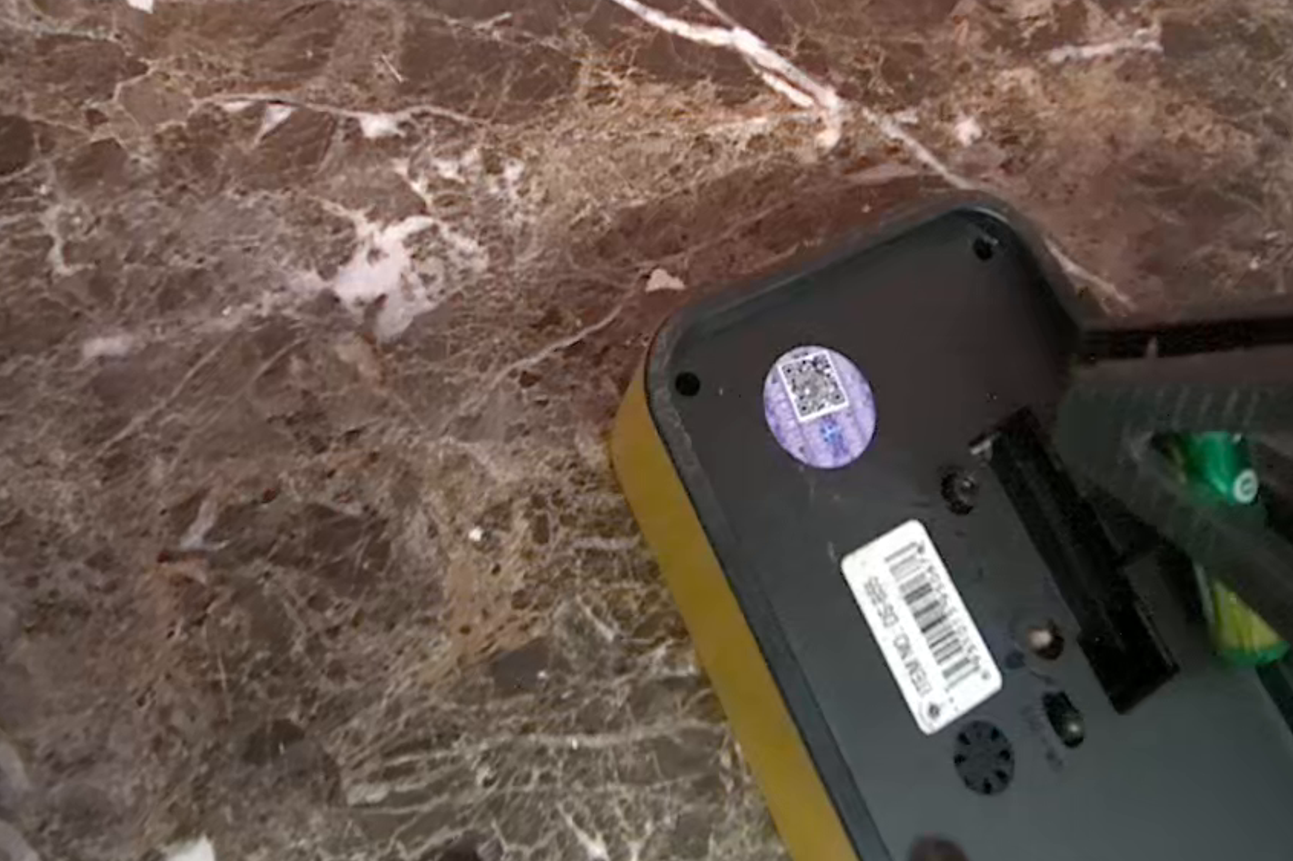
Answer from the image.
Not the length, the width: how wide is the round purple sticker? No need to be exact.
2 cm.
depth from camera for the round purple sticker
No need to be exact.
20 cm.
